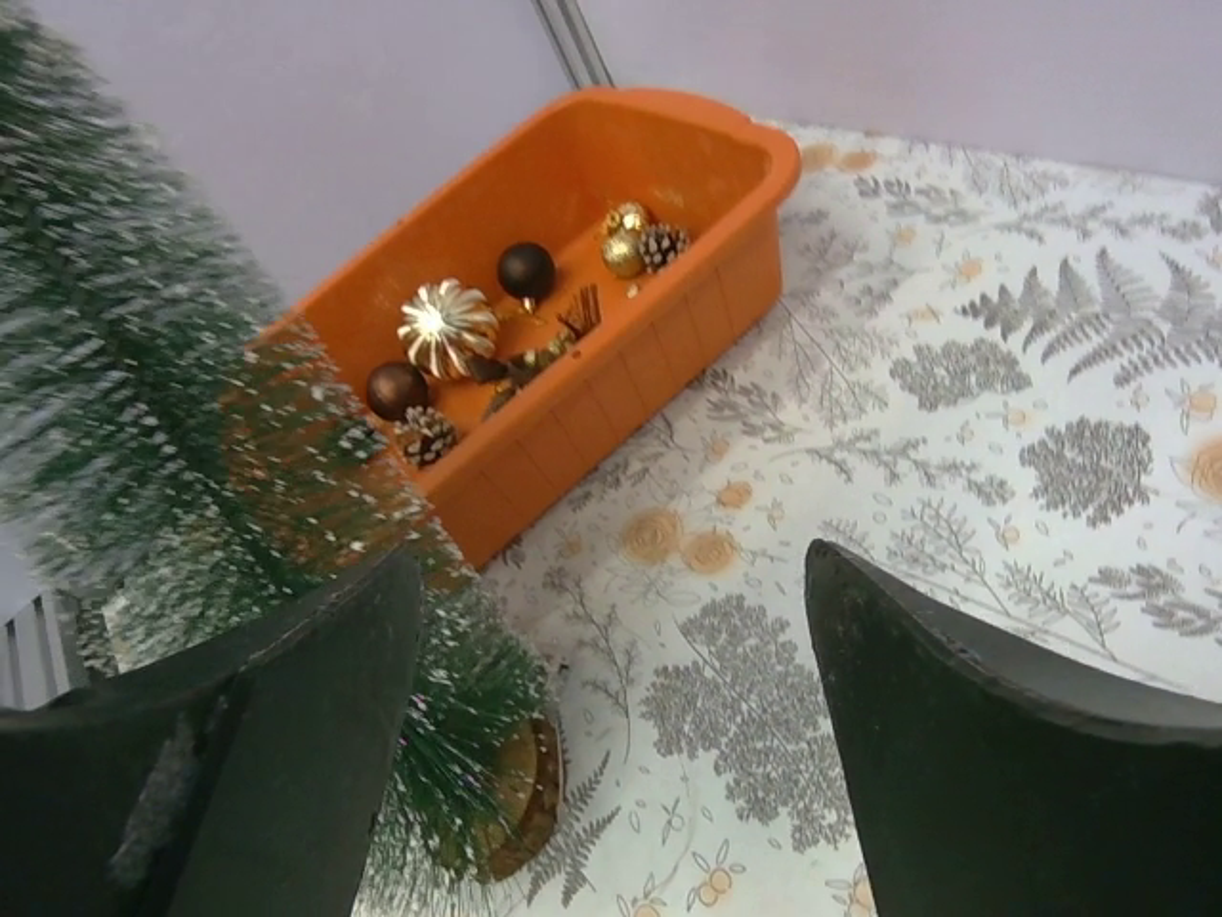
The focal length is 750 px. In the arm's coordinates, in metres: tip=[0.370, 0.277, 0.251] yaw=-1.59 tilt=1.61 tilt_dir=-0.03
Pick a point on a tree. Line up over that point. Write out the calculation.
Tree: at (193, 472)
Spot straight below the gripper: (833, 861)
Gap right in the picture ≈ -0.131 m
Gap up in the picture ≈ 0.062 m
Picture right, in the arm's axes = (cos(yaw), sin(yaw)) = (cos(-1.59), sin(-1.59)) = (-0.019, -1.000)
Picture up, in the arm's axes = (-sin(yaw), cos(yaw)) = (1.000, -0.019)
Move = gap right × picture right + gap up × picture up = -0.131 × (-0.019, -1.000) + 0.062 × (1.000, -0.019) = (0.064, 0.130) m
New position = tip + move = (0.370, 0.277) + (0.064, 0.130) = (0.434, 0.407) m
Length of the move = √(0.064² + 0.130²) = 0.145 m
Lined up before the move (within 0.02 m)? 0.145 ≥ 0.02, so no
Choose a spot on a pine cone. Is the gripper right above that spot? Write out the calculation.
Pine cone: at (426, 430)
Spot straight below the gripper: (833, 861)
Gap right in the picture ≈ -0.214 m
Gap up in the picture ≈ 0.281 m
Picture right, in the arm's axes = (cos(yaw), sin(yaw)) = (cos(-1.59), sin(-1.59)) = (-0.019, -1.000)
Picture up, in the arm's axes = (-sin(yaw), cos(yaw)) = (1.000, -0.019)
Move = gap right × picture right + gap up × picture up = -0.214 × (-0.019, -1.000) + 0.281 × (1.000, -0.019) = (0.285, 0.209) m
New position = tip + move = (0.370, 0.277) + (0.285, 0.209) = (0.655, 0.486) m
Length of the move = √(0.285² + 0.209²) = 0.353 m
Lined up (within 0.02 m)? 0.353 ≥ 0.02, so no
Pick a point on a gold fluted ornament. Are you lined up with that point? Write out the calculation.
Gold fluted ornament: at (451, 325)
Spot straight below the gripper: (833, 861)
Gap right in the picture ≈ -0.193 m
Gap up in the picture ≈ 0.359 m
Picture right, in the arm's axes = (cos(yaw), sin(yaw)) = (cos(-1.59), sin(-1.59)) = (-0.019, -1.000)
Picture up, in the arm's axes = (-sin(yaw), cos(yaw)) = (1.000, -0.019)
Move = gap right × picture right + gap up × picture up = -0.193 × (-0.019, -1.000) + 0.359 × (1.000, -0.019) = (0.363, 0.186) m
New position = tip + move = (0.370, 0.277) + (0.363, 0.186) = (0.733, 0.463) m
Length of the move = √(0.363² + 0.186²) = 0.408 m
Lined up (within 0.02 m)? 0.408 ≥ 0.02, so no
